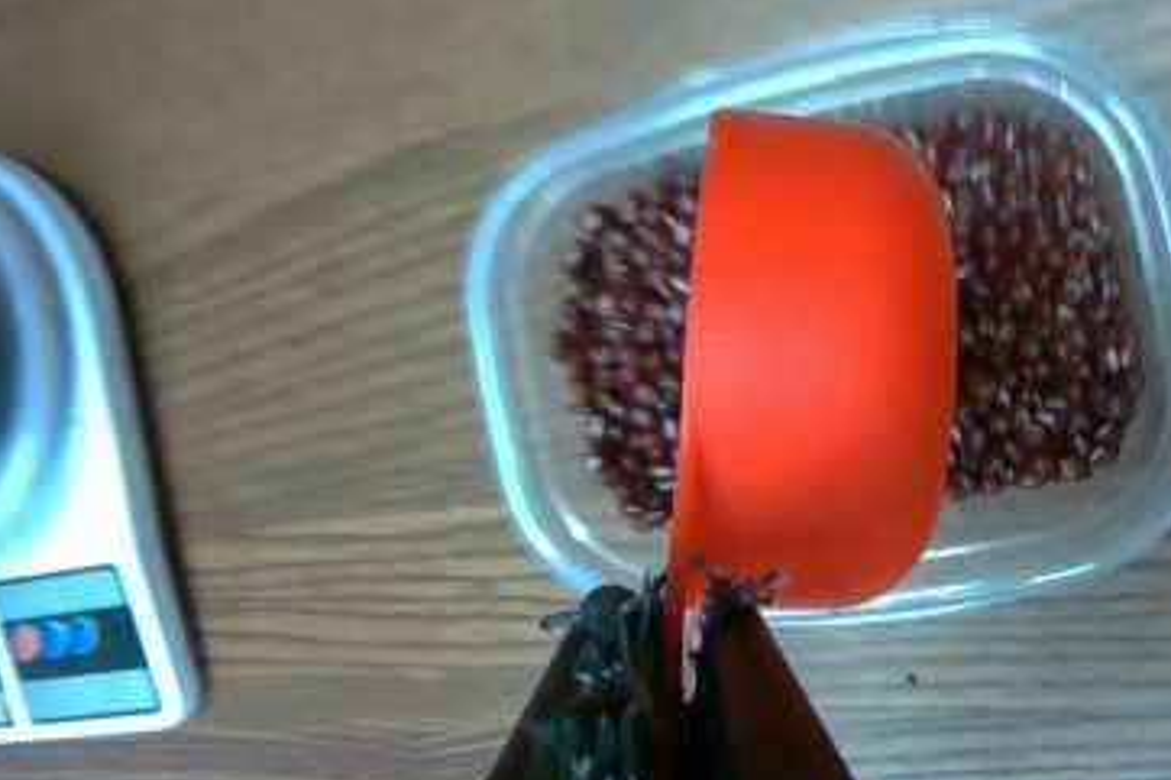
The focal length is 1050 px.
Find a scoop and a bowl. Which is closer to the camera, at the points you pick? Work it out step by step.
Scoop: pixel (823, 270), depth ≈ 11.6 cm
Bowl: pixel (1023, 542), depth ≈ 21.3 cm
Depths: 11.6 < 21.3
Answer: scoop
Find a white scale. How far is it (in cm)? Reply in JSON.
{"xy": [17, 639], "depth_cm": 37.7}
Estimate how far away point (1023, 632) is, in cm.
27.9
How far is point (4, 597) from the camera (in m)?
0.376
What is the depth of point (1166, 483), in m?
0.202
